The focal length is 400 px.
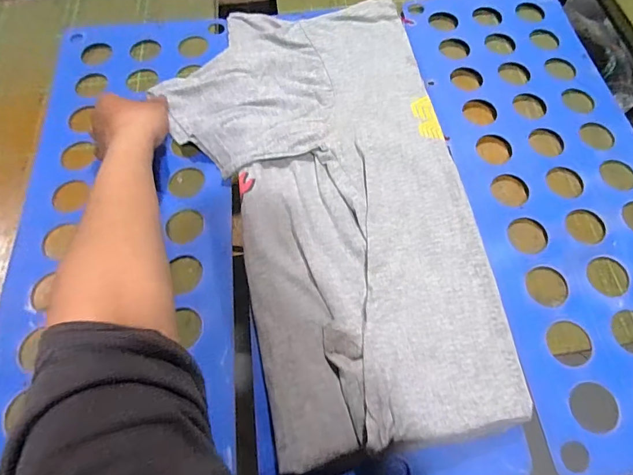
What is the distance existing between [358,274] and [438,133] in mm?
185

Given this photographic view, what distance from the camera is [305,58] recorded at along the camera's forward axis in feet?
1.590

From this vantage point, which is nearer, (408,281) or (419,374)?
(419,374)

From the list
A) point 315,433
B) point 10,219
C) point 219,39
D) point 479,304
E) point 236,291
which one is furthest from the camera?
point 219,39

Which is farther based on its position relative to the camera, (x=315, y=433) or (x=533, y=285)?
(x=533, y=285)

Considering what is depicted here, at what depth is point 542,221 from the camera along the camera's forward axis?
0.396m

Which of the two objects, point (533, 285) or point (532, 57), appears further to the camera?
point (532, 57)

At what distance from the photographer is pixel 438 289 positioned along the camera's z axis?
36.0 centimetres

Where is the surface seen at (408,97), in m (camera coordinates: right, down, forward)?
(0.106, -0.162, 0.451)

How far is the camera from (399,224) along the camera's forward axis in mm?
390

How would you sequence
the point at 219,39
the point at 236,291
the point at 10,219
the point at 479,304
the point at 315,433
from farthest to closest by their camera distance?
the point at 219,39 → the point at 10,219 → the point at 236,291 → the point at 479,304 → the point at 315,433

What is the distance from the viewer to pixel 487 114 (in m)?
0.455

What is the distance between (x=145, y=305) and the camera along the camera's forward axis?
0.269 metres

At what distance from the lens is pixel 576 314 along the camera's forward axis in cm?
35.7

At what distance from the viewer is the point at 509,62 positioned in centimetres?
49.0

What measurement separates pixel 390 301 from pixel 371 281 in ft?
0.084

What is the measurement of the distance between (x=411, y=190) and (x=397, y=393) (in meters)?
0.196

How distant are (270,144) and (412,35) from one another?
0.255 meters

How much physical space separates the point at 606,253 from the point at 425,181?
0.192 meters

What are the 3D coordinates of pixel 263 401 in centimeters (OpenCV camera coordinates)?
(-4.4, 14.0, 34.8)

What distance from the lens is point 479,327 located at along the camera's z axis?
342 mm

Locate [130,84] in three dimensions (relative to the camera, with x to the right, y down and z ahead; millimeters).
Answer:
(-233, -193, 514)

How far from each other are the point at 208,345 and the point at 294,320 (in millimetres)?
84
